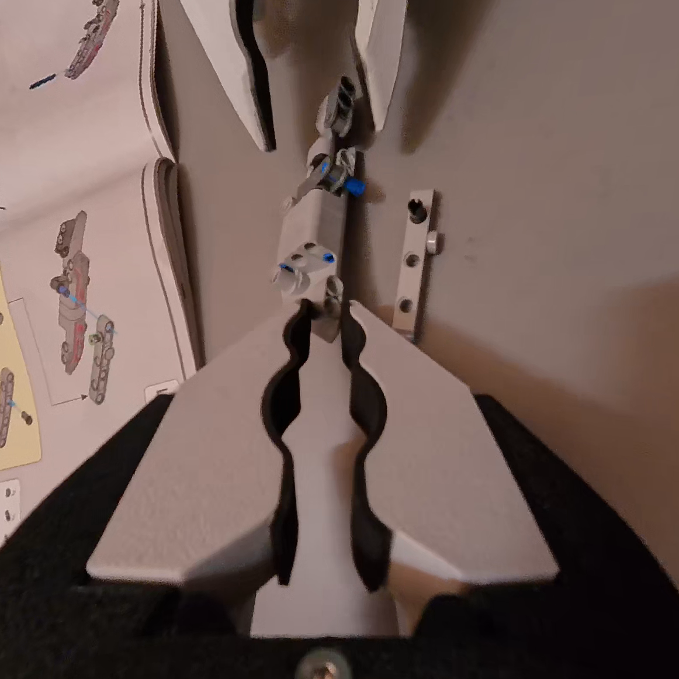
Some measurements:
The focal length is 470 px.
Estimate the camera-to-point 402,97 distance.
It's 18.6 centimetres away.

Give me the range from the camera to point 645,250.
It's roughly 15.0 centimetres from the lens.

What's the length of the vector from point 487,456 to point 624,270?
Around 10.2 centimetres, point to point.

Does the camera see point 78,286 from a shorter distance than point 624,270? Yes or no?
No.

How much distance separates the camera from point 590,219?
Roughly 15.7 centimetres from the viewpoint.

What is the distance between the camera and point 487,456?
Estimated at 8.2 centimetres.

